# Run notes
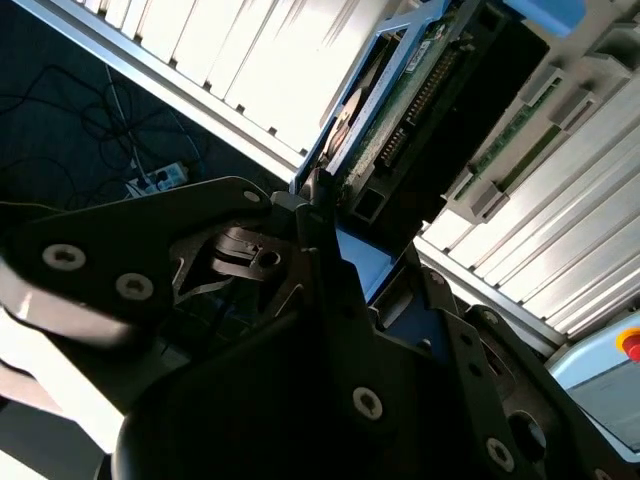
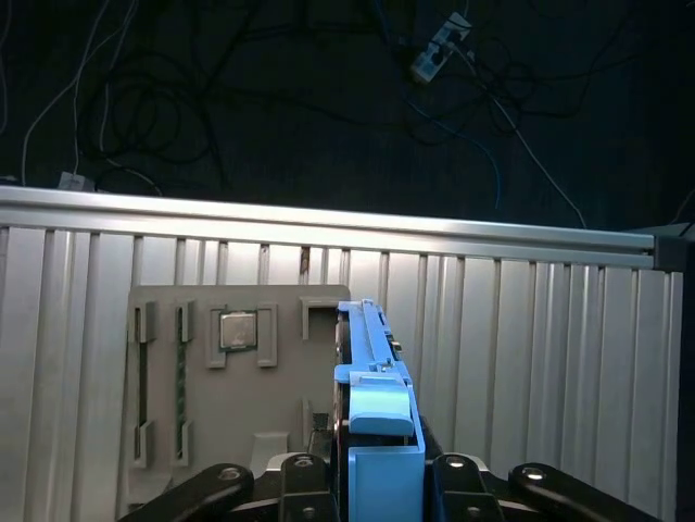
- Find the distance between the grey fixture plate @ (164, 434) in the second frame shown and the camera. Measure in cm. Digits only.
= 39
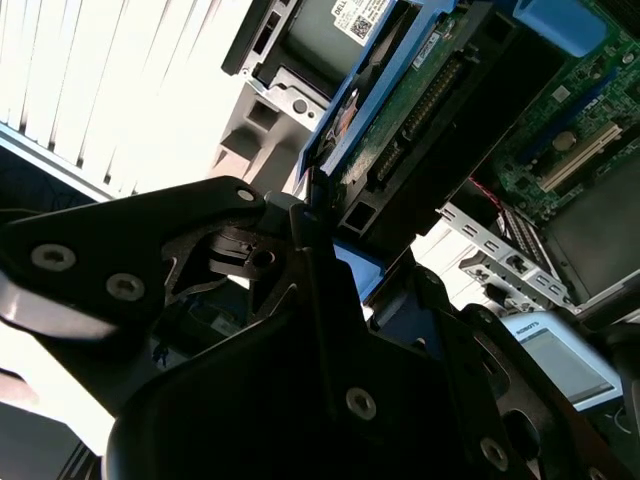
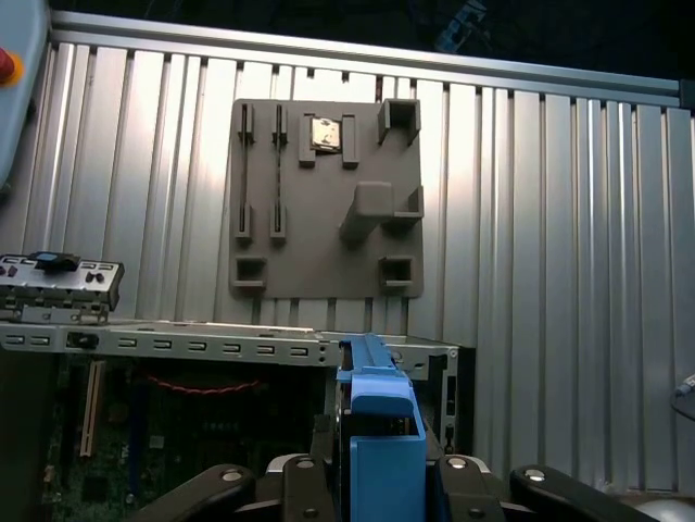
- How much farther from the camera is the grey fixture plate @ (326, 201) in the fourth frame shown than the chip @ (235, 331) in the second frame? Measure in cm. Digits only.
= 7
